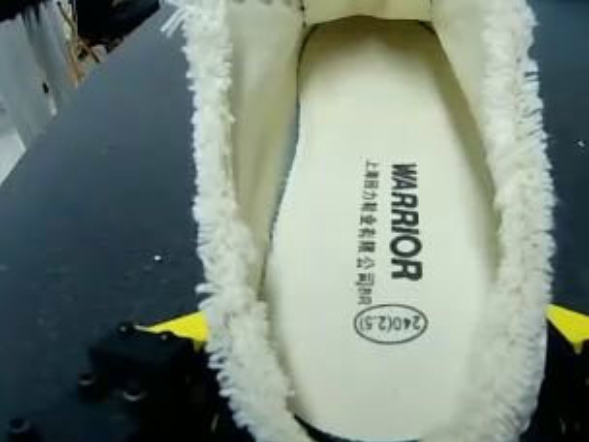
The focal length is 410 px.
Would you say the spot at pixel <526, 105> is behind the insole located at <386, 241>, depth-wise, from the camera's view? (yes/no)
No
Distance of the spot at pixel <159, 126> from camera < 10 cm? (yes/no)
No
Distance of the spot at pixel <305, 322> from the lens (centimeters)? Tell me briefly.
Measured from the camera, the spot at pixel <305, 322> is 9.9 cm away.
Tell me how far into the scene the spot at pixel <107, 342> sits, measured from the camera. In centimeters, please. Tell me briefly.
The spot at pixel <107, 342> has a depth from the camera of 7.9 cm.
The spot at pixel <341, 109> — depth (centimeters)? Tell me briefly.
Along the camera's viewing axis, the spot at pixel <341, 109> is 14.1 cm out.
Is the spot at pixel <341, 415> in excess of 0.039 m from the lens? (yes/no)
Yes
